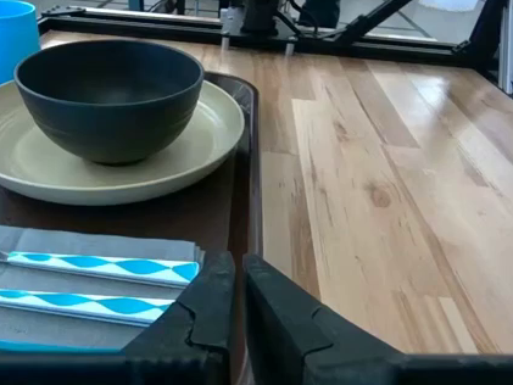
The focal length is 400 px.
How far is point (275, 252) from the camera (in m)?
0.28
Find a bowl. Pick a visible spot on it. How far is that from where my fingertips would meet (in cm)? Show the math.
Where the fingertips would meet: pixel (243, 274), depth ≈ 11.0 cm
Bowl: pixel (110, 91), depth ≈ 39.7 cm
Ahead = object depth - fingertip depth = 39.7 - 11.0 = 28.7 cm
Right of the fingertips ≈ -10.7 cm
Down from the fingertips ≈ -13.3 cm
Distance = sqrt(ahead^2 + right^2 + down^2) = sqrt(28.7^2 + (-10.7)^2 + (-13.3)^2) = 33.4 cm
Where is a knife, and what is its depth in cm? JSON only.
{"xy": [167, 273], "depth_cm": 23.7}
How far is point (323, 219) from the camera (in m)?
0.32
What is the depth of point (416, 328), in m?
0.24
